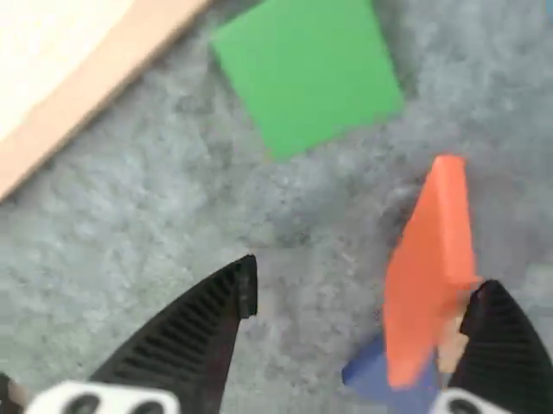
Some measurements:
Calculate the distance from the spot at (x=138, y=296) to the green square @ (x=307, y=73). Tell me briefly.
Looks like 104 millimetres.
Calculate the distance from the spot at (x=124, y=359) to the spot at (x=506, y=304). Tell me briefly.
Looks like 93 millimetres.
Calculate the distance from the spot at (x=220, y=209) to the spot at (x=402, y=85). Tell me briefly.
Looks like 65 millimetres.
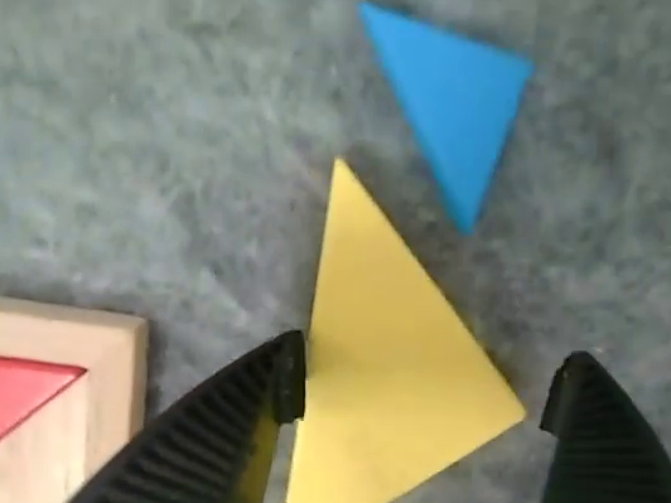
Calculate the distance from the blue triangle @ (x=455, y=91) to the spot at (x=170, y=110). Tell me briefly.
Looks like 60 millimetres.
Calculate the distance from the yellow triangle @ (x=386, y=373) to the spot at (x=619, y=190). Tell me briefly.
Looks like 64 millimetres.
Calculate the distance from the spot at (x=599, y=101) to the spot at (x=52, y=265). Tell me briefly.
Looks like 125 millimetres.
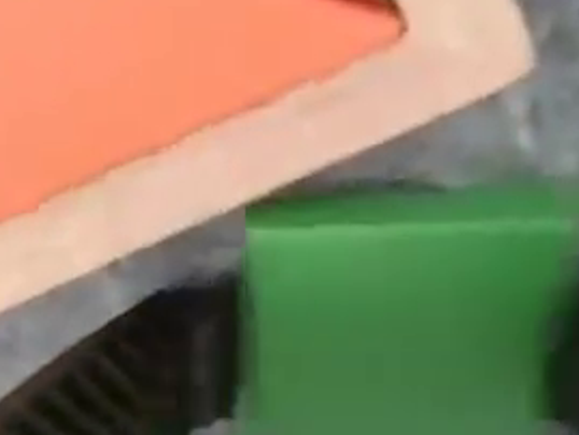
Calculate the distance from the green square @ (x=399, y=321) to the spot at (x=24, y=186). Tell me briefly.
Looks like 42 millimetres.
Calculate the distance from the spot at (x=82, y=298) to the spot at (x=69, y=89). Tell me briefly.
Looks like 30 millimetres.
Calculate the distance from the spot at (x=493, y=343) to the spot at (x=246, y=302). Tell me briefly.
Looks like 29 millimetres.
